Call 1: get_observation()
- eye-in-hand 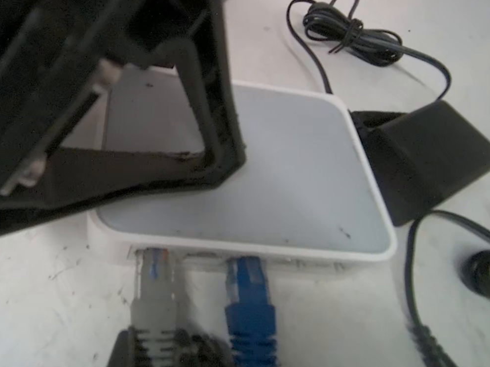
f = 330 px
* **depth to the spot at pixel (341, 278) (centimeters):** 14.2
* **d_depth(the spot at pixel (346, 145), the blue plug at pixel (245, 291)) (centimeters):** 3.9
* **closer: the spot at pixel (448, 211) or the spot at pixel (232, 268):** spot at pixel (232, 268)
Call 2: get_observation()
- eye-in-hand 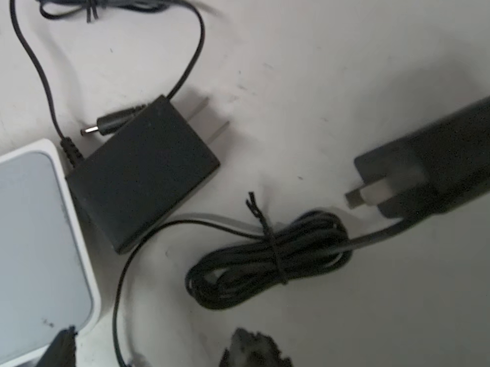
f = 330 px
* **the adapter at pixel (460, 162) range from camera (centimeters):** 12.8
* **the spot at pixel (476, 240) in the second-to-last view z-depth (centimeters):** 18.2
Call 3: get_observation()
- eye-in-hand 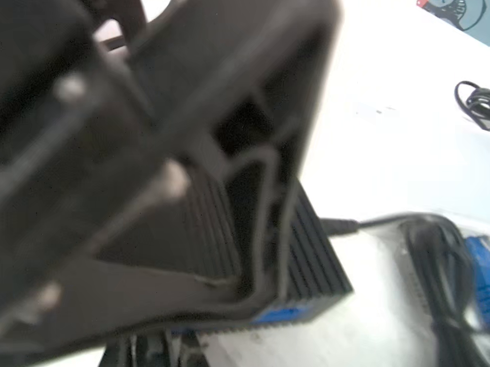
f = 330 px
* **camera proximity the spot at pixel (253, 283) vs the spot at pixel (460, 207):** spot at pixel (253, 283)
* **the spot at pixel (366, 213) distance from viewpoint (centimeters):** 17.0
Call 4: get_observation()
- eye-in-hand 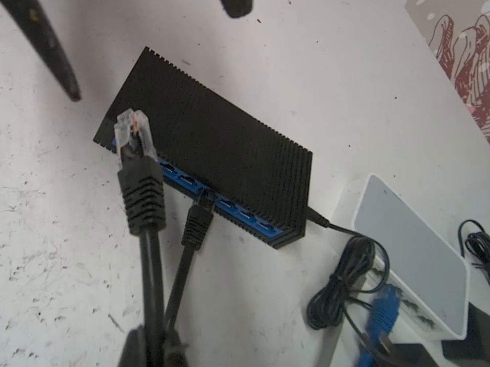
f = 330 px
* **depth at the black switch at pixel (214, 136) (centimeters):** 21.5
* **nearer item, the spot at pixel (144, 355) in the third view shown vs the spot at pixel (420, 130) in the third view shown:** spot at pixel (144, 355) in the third view shown
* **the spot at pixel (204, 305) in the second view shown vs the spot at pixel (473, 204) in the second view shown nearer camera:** spot at pixel (204, 305) in the second view shown
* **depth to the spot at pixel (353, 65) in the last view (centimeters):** 41.2
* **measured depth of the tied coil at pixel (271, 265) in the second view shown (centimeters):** 13.4
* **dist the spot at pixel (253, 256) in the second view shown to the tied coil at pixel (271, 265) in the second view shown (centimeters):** 0.7
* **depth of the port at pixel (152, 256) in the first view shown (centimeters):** 9.6
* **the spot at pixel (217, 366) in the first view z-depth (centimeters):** 10.3
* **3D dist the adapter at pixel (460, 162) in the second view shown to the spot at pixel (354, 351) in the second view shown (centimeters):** 7.4
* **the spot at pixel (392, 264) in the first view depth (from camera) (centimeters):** 15.5
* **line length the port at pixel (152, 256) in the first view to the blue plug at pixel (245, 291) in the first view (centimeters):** 2.9
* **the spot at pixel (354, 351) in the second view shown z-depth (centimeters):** 14.8
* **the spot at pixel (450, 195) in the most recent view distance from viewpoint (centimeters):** 40.3
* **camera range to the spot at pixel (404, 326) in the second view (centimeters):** 15.3
